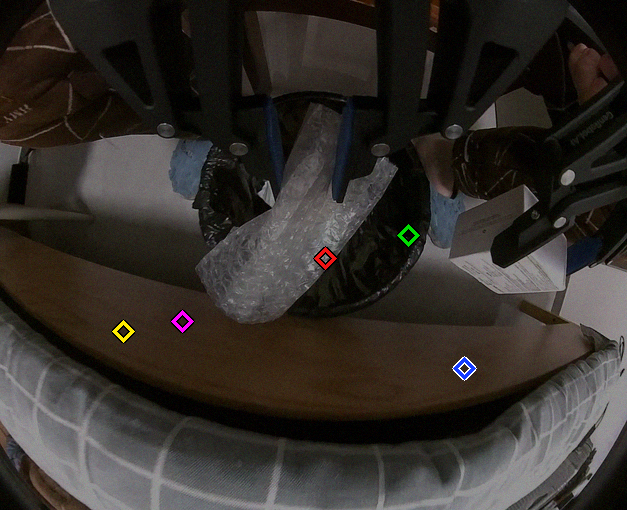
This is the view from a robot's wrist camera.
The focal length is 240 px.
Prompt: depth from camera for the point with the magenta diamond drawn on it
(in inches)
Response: 8.0 inches

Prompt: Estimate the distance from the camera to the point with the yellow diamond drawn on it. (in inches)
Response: 6.1 inches

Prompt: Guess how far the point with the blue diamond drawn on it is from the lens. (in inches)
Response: 7.7 inches

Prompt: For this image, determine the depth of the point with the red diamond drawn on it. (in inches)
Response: 5.1 inches

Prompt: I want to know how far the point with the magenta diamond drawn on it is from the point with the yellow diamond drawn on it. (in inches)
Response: 2.4 inches

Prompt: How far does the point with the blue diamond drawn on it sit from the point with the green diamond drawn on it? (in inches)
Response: 7.1 inches

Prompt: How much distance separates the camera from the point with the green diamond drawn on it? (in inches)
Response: 11.6 inches

